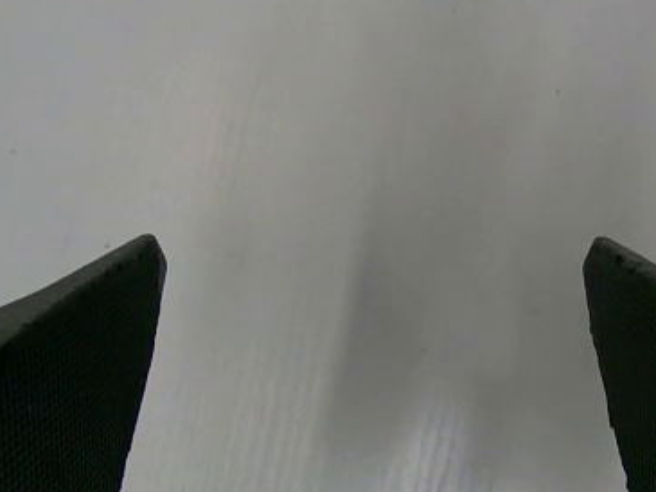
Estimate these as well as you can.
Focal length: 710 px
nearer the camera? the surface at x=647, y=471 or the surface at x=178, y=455 The surface at x=647, y=471
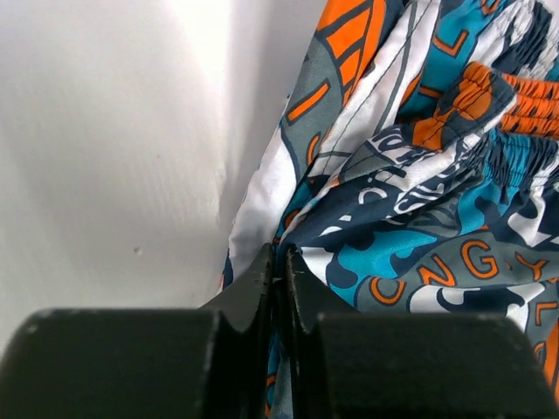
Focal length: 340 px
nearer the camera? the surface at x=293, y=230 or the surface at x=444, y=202 The surface at x=293, y=230
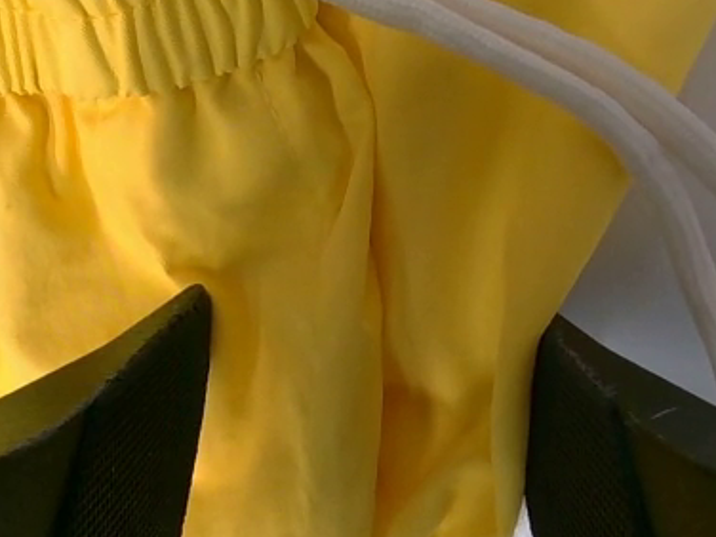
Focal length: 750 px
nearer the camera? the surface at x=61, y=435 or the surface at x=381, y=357 The surface at x=61, y=435
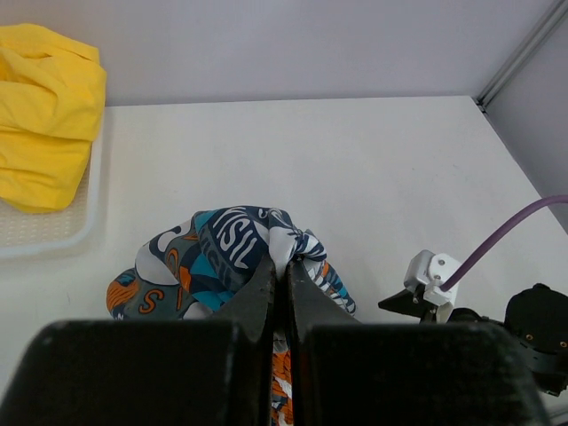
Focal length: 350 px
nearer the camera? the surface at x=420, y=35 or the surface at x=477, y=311 The surface at x=477, y=311
